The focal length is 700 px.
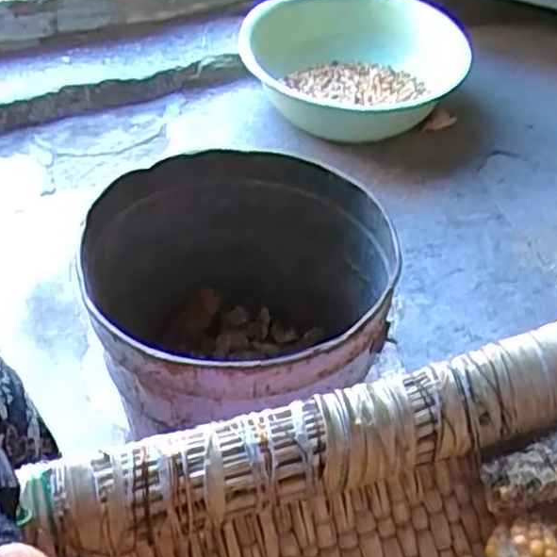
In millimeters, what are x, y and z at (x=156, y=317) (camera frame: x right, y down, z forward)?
(-119, 38, 687)

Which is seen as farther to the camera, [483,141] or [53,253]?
[483,141]

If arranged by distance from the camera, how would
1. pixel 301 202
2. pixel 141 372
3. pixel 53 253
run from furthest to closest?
1. pixel 53 253
2. pixel 301 202
3. pixel 141 372

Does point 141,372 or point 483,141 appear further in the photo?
point 483,141

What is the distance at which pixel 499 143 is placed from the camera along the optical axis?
1.092m

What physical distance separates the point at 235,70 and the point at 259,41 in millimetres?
59

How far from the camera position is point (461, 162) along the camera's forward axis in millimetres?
1052

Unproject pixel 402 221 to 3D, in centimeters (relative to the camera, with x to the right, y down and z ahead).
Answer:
(17.2, -7.8, 96.0)

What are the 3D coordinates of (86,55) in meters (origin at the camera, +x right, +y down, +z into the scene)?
(-0.294, -0.342, 1.086)

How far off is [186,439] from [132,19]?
3.175ft

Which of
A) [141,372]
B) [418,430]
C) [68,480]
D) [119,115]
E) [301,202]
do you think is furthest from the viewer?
[119,115]

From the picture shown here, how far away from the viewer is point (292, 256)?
67.6 centimetres

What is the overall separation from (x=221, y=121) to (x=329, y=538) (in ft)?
2.859

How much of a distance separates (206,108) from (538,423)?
893 millimetres

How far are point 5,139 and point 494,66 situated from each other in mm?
836

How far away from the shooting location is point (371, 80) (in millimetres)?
1126

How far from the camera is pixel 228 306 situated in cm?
70.7

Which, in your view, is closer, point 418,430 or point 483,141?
point 418,430

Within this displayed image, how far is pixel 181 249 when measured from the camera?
2.124 feet

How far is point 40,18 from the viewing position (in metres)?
1.040

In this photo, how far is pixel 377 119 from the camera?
1.000m

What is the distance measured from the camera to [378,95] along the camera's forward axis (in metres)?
1.110

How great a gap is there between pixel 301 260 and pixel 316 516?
1.280 ft
